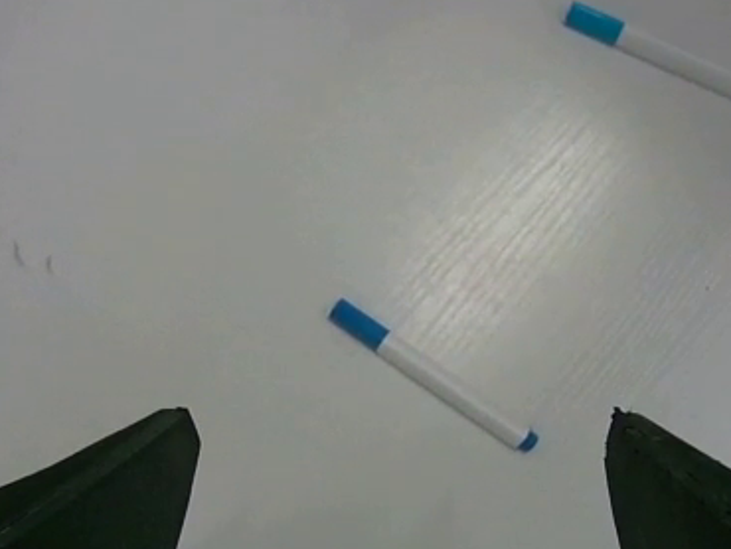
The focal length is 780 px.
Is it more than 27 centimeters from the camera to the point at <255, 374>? yep
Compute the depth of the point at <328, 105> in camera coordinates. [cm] 41.7 centimeters
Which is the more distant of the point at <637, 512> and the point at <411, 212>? the point at <411, 212>
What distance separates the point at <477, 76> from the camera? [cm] 41.7 centimeters
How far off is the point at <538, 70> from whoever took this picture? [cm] 41.7 centimeters
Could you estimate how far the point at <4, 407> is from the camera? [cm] 39.5 centimeters
